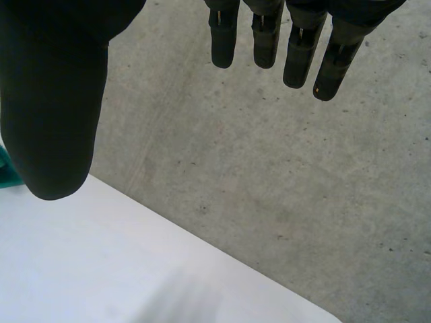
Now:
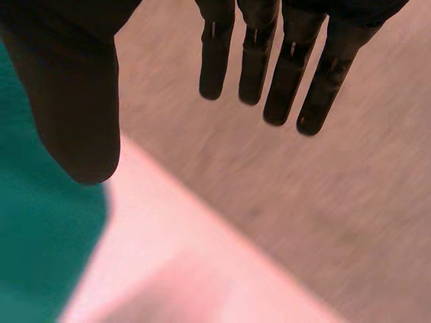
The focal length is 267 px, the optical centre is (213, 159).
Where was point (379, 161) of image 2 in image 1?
[297, 148]
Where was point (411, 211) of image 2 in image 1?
[327, 186]
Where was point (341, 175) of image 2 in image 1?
[270, 164]
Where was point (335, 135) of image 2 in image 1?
[260, 131]
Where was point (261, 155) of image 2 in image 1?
[200, 157]
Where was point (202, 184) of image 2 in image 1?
[150, 192]
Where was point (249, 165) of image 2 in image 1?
[191, 167]
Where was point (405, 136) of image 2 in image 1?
[314, 125]
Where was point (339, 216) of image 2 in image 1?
[274, 200]
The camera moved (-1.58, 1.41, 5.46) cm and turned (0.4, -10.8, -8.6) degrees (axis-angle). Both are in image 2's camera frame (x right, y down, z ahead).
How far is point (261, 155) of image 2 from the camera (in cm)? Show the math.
Match in image 1: (200, 157)
Lens distortion: small
With the camera's turn undone = (200, 157) rotated by (-0.4, 10.8, 8.6) degrees = (251, 161)
Disparity in x = 251 - 261 = -10 px
Pixels from centre = 251 - 213 = 38 px
Depth = (focal length · move right - pixels from centre · move ahead) / disparity = (267 · (-1.58) - 38 · 5.46) / (-10) = (-421.86 - 207.48) / (-10) = -629.34 / (-10) = 62.9 cm
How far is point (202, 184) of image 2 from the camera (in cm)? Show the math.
Match in image 1: (150, 192)
Lens distortion: small
With the camera's turn undone = (150, 192) rotated by (-0.4, 10.8, 8.6) degrees = (197, 187)
Disparity in x = 197 - 202 = -5 px, too small to triangulate
Depth by eye ≈ 68.1 cm
